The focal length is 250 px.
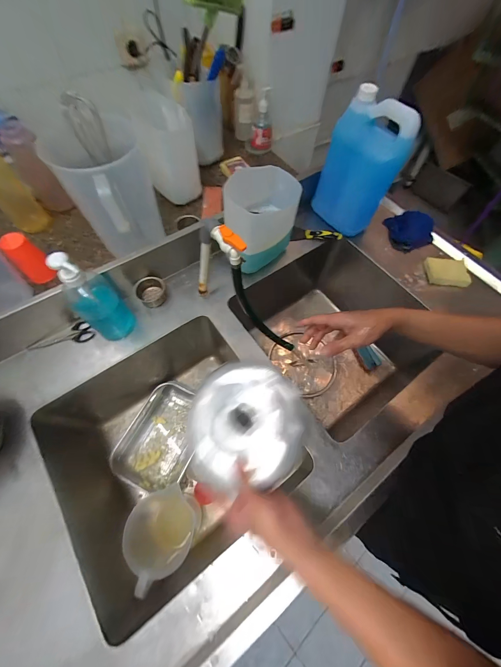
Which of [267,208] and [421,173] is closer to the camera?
[267,208]

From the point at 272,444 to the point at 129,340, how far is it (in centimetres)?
45.0

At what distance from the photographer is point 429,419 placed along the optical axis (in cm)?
58.5

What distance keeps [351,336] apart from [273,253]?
359mm

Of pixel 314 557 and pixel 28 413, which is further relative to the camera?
pixel 28 413

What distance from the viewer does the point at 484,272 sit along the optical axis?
745 millimetres

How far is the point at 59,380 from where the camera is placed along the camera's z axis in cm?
58.7

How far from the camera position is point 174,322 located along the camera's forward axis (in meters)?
0.67

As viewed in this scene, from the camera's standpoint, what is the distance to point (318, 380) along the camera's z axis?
0.90 metres

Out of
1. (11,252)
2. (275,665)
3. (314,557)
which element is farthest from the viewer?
(275,665)

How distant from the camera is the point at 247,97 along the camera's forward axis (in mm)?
870

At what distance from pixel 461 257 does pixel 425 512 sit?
720 millimetres

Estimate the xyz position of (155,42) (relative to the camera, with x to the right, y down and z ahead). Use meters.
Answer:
(-0.285, -0.876, 0.762)

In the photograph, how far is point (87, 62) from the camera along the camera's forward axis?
31.92 inches

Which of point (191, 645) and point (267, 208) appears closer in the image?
point (191, 645)

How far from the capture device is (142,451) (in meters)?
0.79

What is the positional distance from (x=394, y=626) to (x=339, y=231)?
2.710 ft

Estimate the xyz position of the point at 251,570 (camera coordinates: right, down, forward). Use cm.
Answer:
(0.2, 42.6, 45.5)

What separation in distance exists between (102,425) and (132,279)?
18.98 inches

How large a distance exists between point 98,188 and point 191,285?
30.0cm

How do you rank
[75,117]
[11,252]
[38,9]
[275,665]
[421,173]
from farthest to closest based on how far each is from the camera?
[421,173]
[275,665]
[38,9]
[11,252]
[75,117]

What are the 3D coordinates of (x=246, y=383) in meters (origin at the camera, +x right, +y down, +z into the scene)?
(-0.007, 0.089, 0.447)

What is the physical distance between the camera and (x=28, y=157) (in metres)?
0.67
